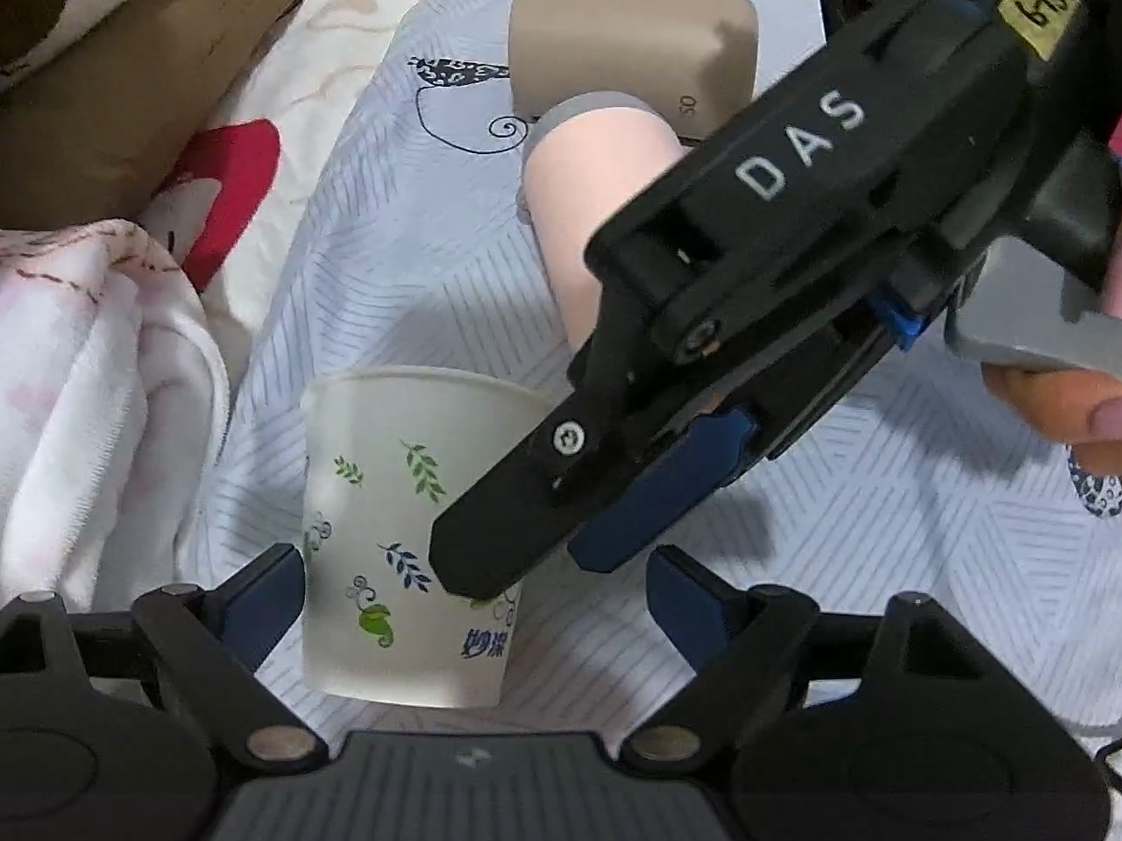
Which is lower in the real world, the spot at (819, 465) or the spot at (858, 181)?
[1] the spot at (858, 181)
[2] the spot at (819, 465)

[2] the spot at (819, 465)

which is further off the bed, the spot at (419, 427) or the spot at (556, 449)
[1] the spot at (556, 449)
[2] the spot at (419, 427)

[1] the spot at (556, 449)

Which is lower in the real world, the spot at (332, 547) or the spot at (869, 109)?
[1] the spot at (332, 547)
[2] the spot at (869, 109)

[1] the spot at (332, 547)

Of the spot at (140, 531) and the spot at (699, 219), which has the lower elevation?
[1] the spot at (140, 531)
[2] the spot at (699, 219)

[1] the spot at (140, 531)

